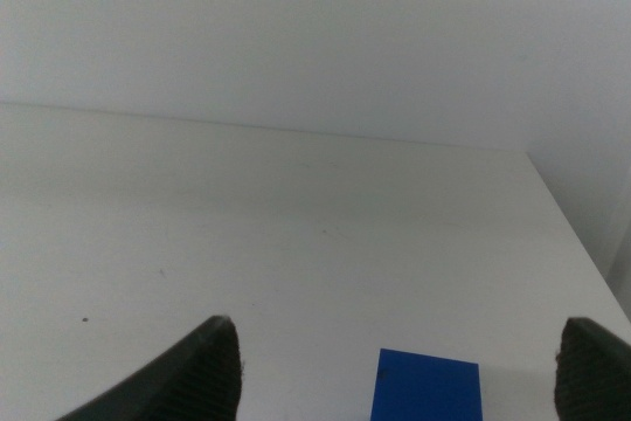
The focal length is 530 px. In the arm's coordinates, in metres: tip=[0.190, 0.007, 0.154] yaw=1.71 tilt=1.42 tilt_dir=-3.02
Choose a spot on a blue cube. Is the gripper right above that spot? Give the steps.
Blue cube: pixel (427, 384)
Where the gripper would land: below the picture
Error right in the picture ~ 0.032 m
Error up in the picture ~ 0.092 m
Picture right, in the arm's axes = (cos(yaw), sin(yaw)) = (cos(1.71), sin(1.71)) = (-0.139, 0.990)
Picture up, in the arm's axes = (-sin(yaw), cos(yaw)) = (-0.990, -0.139)
Move = error right * picture right + error up * picture up = 0.032 * (-0.139, 0.990) + 0.092 * (-0.990, -0.139) = (-0.096, 0.019) m
New position = tip + move = (0.190, 0.007) + (-0.096, 0.019) = (0.094, 0.026) m
Distance to move = sqrt((-0.096)**2 + 0.019**2) = 0.098 m
Lined up (within 0.02 m)? 0.098 >= 0.02, so no
